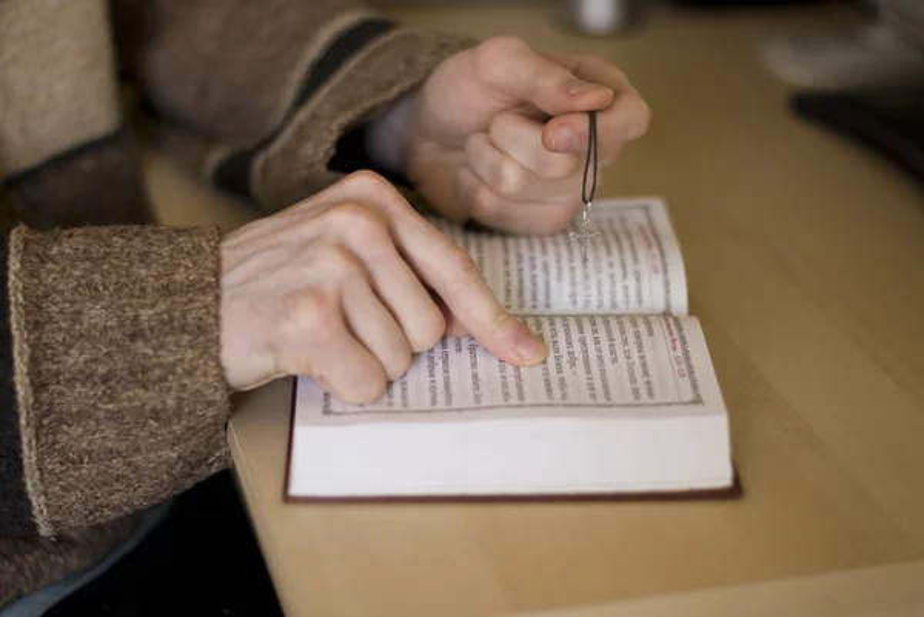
Width-wise, the black cord comes in at 0.4cm.
The 3D distance between the open book near (x=550, y=408) and the ribbed cuff near (x=114, y=368) comes to 15.4cm.
End to end, the ribbed cuff near (x=114, y=368) spans about 10.4cm.
